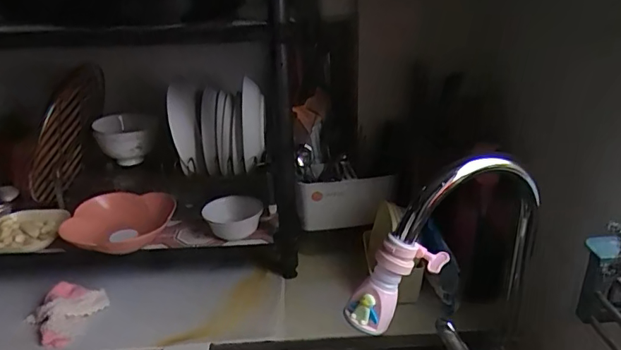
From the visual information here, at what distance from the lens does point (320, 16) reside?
90.6 cm

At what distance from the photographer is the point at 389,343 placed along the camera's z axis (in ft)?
2.528

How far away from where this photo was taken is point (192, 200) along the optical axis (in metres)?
1.019

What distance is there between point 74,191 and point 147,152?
0.689 feet

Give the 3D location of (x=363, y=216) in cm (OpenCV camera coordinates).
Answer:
(10.2, 8.0, 93.3)

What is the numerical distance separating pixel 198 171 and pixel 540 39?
648mm

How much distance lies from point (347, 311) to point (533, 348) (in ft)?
0.951

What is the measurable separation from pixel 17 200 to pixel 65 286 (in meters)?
0.261

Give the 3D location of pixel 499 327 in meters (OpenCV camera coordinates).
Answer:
(0.296, 0.239, 0.765)

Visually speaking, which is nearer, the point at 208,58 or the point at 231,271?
the point at 231,271

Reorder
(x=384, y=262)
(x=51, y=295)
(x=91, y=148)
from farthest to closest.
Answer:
1. (x=91, y=148)
2. (x=51, y=295)
3. (x=384, y=262)

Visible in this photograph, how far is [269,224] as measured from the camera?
93.1cm

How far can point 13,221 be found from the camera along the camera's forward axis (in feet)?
3.041

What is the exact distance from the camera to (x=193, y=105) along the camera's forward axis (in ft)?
3.177

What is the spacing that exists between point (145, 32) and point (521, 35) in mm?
545

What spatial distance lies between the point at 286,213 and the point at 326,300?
0.604ft

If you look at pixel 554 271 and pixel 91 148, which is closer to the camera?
pixel 554 271

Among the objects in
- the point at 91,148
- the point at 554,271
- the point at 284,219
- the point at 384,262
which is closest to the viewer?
the point at 384,262

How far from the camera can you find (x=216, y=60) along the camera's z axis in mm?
1047

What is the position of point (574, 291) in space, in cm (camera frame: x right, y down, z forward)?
(30.7, 13.5, 56.7)

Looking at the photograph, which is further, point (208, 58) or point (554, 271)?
point (208, 58)

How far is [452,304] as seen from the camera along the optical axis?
0.827 metres

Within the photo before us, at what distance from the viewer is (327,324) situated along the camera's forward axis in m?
0.923
